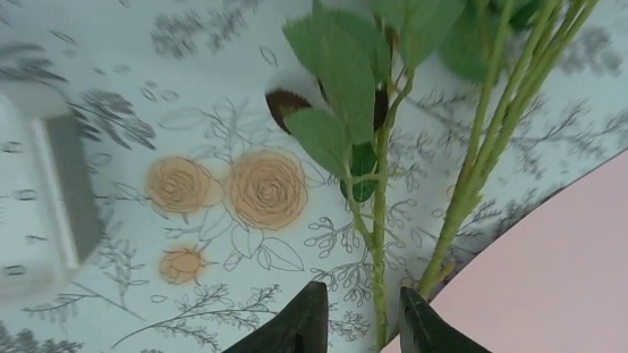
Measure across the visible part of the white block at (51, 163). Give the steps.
Real size: about 8.0 cm
Edges: (51, 94), (51, 293)
Size in pixels = 293 - 94 = 199 px
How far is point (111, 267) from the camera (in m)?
0.212
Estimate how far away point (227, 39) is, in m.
0.196
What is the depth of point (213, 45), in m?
0.195
